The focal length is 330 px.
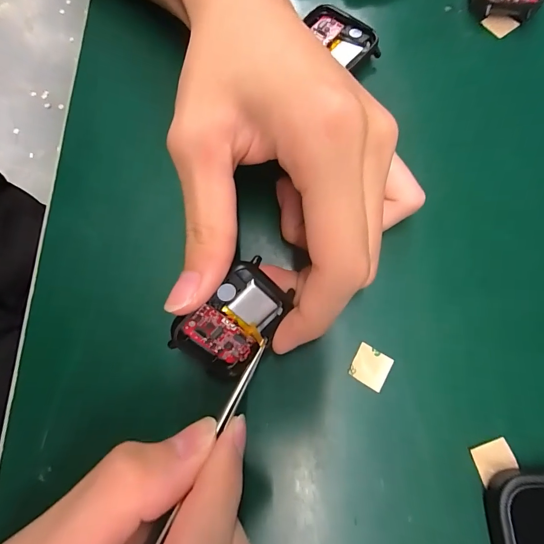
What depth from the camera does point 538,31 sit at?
18.4 cm

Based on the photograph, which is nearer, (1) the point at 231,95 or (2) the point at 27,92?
(1) the point at 231,95

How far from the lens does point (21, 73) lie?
1069 mm

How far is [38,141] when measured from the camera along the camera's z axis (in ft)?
3.380

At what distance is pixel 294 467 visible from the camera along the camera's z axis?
23.9cm

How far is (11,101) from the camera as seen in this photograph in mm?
1063

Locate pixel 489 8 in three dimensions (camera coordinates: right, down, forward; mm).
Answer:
(122, -148, 180)

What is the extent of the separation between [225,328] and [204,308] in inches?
0.51

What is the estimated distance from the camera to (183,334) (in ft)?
0.432

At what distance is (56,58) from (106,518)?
1440 mm

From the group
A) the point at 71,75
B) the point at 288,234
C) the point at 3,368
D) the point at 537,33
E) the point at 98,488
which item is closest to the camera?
the point at 98,488

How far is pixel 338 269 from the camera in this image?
111 millimetres

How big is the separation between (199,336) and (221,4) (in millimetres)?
132

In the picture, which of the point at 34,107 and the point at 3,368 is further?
the point at 34,107

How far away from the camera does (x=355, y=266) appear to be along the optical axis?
0.108m

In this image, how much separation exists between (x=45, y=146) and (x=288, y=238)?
1.223 metres

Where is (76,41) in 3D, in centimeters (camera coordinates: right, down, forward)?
(-70.0, -82.7, 110.8)

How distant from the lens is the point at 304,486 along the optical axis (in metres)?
0.231

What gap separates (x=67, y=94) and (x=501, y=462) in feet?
4.436

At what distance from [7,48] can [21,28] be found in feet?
0.282

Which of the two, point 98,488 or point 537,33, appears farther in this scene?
point 537,33

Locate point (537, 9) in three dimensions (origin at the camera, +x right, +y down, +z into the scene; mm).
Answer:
(148, -148, 181)

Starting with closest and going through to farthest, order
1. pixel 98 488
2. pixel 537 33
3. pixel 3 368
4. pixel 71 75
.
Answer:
1. pixel 98 488
2. pixel 537 33
3. pixel 3 368
4. pixel 71 75
